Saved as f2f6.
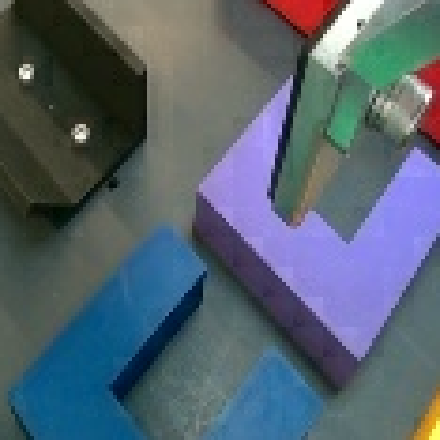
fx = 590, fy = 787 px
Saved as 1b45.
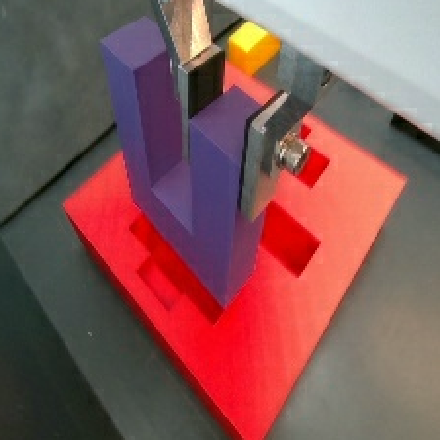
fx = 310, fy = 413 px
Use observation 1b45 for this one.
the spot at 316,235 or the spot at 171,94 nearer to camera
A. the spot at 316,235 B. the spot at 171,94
B

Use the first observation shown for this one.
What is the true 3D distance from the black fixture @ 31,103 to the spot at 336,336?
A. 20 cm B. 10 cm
A

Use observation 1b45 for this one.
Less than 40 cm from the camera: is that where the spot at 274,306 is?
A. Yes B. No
A

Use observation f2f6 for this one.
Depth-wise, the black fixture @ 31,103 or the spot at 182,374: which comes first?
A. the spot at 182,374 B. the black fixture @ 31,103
A

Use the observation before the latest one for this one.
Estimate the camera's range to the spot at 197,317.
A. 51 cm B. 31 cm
B

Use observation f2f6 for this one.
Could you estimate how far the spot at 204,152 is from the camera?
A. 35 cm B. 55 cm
A

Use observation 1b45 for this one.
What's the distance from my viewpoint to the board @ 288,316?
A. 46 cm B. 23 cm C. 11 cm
B

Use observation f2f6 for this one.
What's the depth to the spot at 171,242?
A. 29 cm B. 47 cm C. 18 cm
A

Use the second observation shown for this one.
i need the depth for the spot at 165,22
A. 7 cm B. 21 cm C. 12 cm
C

